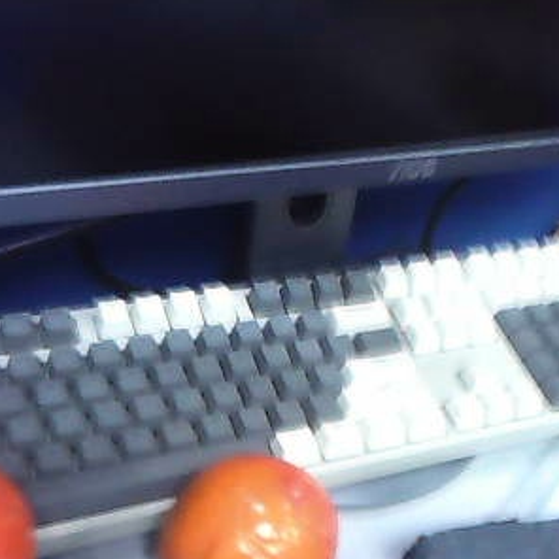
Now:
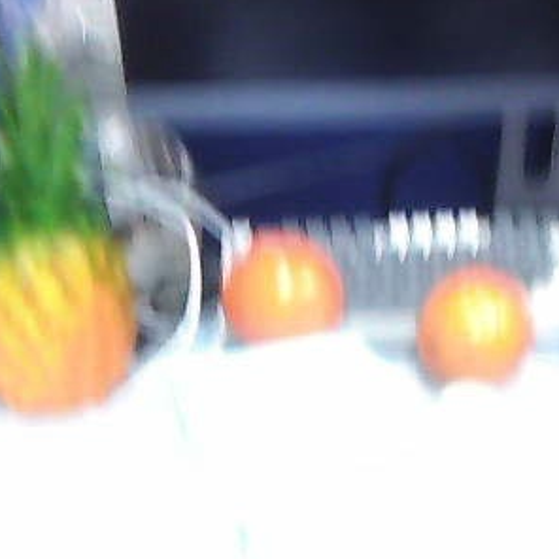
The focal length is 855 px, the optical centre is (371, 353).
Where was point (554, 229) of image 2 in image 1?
[332, 292]
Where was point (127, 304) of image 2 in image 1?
out of view
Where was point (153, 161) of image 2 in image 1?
out of view
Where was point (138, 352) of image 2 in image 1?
out of view
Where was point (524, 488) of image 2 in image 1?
out of view
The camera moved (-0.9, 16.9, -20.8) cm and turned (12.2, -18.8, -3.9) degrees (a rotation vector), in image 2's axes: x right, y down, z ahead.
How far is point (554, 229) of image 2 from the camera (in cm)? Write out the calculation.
In image 1: (332, 292)
Lens distortion: small
Without the rotation = (332, 292) rotated by (-12.2, 18.8, 3.9) degrees = (619, 485)
Disparity in y = 485 - 229 = 256 px
Pixels from centre = 485 - 353 = 132 px
Depth = (focal length * move down - pixels from centre * move ahead) / disparity = (855 * 16.9 - 132 * (-20.8)) / 256 = (14449.5 - (-2745.6)) / 256 = 17195.1 / 256 = 67.2 cm
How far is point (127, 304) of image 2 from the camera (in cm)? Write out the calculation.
In image 1: out of view, so can't triangulate
Estimated depth ~ 53.0 cm
